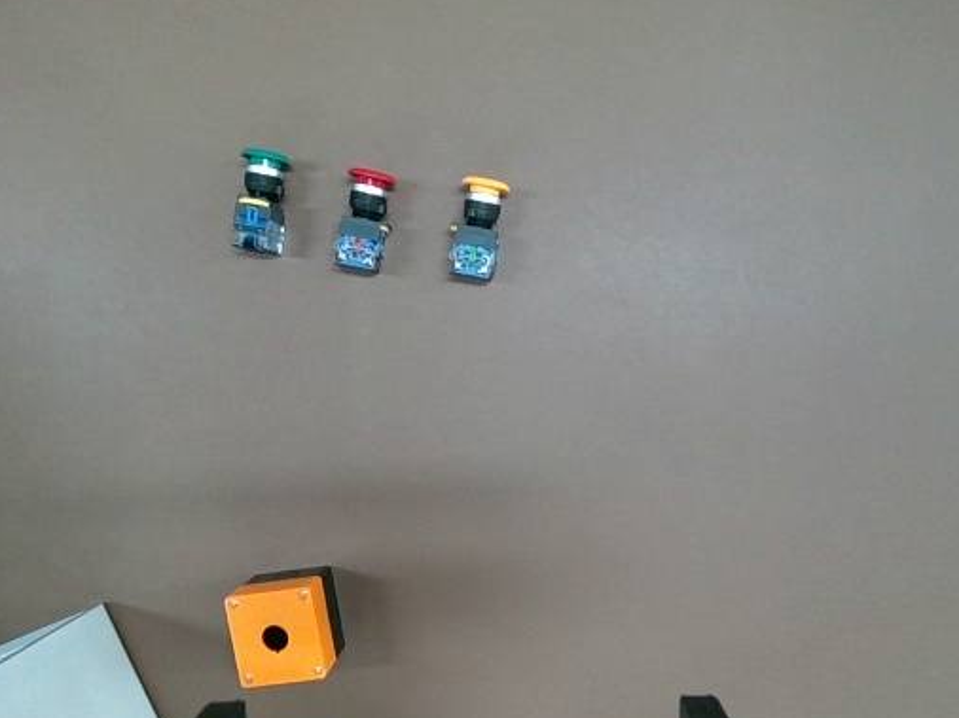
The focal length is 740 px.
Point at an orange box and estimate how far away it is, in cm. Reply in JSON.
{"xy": [283, 616], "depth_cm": 59.1}
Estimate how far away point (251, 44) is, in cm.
59.6
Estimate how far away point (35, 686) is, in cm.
53.7
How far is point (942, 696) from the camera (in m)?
0.646
